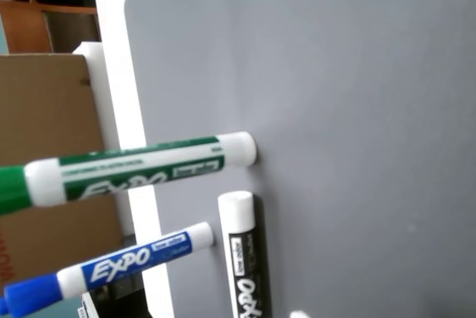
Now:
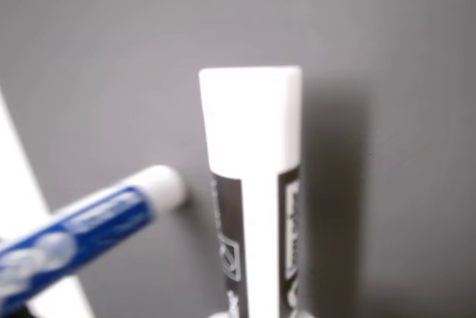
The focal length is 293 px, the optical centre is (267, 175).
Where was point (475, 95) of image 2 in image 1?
[295, 215]
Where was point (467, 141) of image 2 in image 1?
[298, 237]
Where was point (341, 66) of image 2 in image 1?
[255, 192]
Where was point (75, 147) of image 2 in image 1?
[170, 208]
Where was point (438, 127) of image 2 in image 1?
[288, 228]
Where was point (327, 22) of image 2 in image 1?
[248, 172]
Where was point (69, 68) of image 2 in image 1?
hidden
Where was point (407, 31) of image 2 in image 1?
[270, 183]
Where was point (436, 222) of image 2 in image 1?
[299, 280]
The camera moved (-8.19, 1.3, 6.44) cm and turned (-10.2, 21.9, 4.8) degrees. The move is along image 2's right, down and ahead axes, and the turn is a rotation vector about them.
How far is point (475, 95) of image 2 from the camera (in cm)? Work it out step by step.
In image 1: (295, 215)
Lens distortion: small
Without the rotation = (295, 215) rotated by (10.2, -21.9, -4.8) degrees = (182, 165)
Disparity in x = 182 - 475 = -293 px
Pixels from centre = 182 - 267 = -85 px
Depth = (focal length * move right - pixels from centre * move ahead) / disparity = (293 * (-8.19) - (-85) * 6.44) / (-293) = (-2399.67 - (-547.4)) / (-293) = -1852.27 / (-293) = 6.3 cm
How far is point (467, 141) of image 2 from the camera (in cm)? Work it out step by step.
In image 1: (298, 237)
Lens distortion: small
Without the rotation = (298, 237) rotated by (10.2, -21.9, -4.8) degrees = (187, 186)
Disparity in x = 187 - 467 = -280 px
Pixels from centre = 187 - 267 = -80 px
Depth = (focal length * move right - pixels from centre * move ahead) / disparity = (293 * (-8.19) - (-80) * 6.44) / (-280) = (-2399.67 - (-515.2)) / (-280) = -1884.47 / (-280) = 6.7 cm
